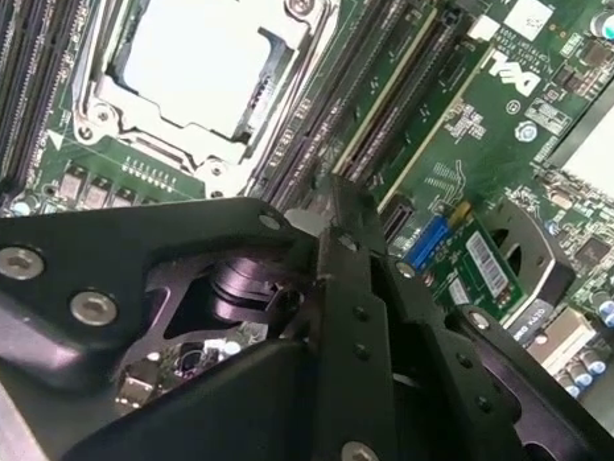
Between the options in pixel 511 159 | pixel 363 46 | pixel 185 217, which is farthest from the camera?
pixel 511 159

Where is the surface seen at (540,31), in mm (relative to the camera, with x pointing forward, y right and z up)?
(183, 82, 70)

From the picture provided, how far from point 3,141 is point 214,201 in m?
0.137

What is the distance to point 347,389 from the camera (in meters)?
0.076

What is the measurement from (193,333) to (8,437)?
0.137 ft

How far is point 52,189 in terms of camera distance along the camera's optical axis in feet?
0.706

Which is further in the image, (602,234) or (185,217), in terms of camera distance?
(602,234)

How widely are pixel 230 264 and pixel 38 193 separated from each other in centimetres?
14.3

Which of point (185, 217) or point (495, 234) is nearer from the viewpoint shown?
point (185, 217)

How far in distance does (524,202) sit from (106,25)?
17.4 centimetres

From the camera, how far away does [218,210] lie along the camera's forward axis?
0.366 ft

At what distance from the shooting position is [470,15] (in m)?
0.167

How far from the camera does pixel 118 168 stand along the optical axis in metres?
0.210

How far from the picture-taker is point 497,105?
19.6cm

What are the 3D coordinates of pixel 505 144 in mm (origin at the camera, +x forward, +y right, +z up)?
(204, 77, 33)

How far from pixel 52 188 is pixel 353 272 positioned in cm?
15.3

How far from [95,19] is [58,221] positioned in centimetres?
12.4

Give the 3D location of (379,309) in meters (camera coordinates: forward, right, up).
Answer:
(0.102, 0.014, -0.015)

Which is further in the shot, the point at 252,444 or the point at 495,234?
the point at 495,234

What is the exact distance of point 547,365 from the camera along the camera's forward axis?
9.36 inches

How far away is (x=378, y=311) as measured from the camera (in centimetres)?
10.1

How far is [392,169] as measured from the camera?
0.615 ft

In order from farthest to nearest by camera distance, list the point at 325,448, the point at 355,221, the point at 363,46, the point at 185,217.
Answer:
the point at 363,46 → the point at 355,221 → the point at 185,217 → the point at 325,448
